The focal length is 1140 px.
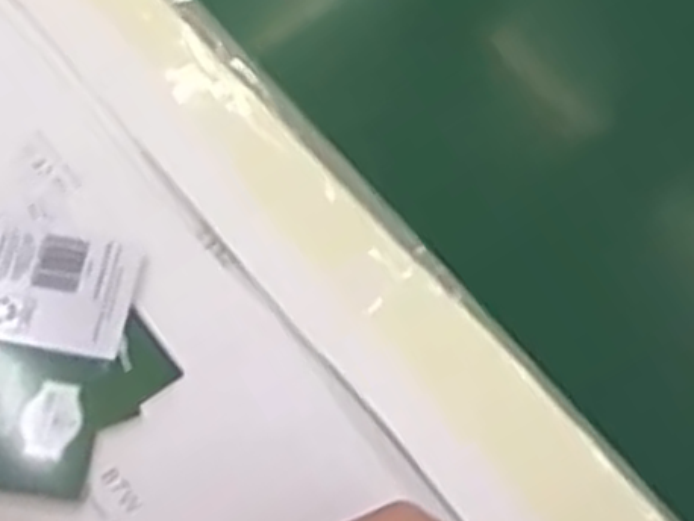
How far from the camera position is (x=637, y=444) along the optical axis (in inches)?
30.45

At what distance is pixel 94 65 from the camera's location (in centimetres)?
57.4

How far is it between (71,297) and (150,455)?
82mm

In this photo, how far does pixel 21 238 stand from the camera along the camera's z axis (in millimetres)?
522

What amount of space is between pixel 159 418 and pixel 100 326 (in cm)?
5.1

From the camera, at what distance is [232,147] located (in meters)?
0.549

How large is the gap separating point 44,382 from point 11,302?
0.141ft

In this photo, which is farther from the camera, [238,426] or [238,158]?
[238,158]

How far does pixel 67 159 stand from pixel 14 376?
117mm

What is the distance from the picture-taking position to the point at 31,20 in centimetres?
58.9

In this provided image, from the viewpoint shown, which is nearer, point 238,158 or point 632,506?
point 632,506

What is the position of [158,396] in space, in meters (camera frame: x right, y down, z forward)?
(-0.083, 0.059, 0.494)

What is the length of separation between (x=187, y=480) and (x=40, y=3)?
27.6cm

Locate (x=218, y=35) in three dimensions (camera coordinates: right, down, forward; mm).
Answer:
(-69, -122, 606)

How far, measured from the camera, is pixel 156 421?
488 millimetres

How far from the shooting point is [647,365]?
0.790m

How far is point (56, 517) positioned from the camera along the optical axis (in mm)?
469

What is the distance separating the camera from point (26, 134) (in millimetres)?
557

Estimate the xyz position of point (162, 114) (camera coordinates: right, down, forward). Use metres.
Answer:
(-0.092, -0.073, 0.558)

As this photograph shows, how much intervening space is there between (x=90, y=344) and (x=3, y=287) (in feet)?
0.165
